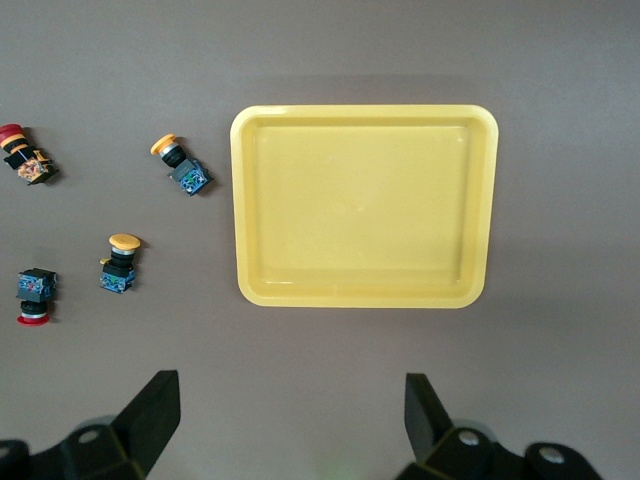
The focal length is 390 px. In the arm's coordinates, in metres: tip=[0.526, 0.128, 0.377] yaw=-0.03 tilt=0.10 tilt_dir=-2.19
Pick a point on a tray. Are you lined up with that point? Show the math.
Tray: pixel (363, 200)
Going straight down, the gripper lands at: (326, 230)
Gap right in the picture ≈ 0.050 m
Gap up in the picture ≈ 0.042 m
Picture right, in the arm's axes = (cos(yaw), sin(yaw)) = (cos(-0.03), sin(-0.03)) = (1.000, -0.030)
Picture up, in the arm's axes = (-sin(yaw), cos(yaw)) = (0.030, 1.000)
Move = gap right × picture right + gap up × picture up = 0.050 × (1.000, -0.030) + 0.042 × (0.030, 1.000) = (0.051, 0.041) m
Goal = tip + move = (0.526, 0.128) + (0.051, 0.041) = (0.577, 0.169) m
Length of the move = √(0.051² + 0.041²) = 0.065 m
Lined up (within 0.02 m)? 0.065 ≥ 0.02, so no
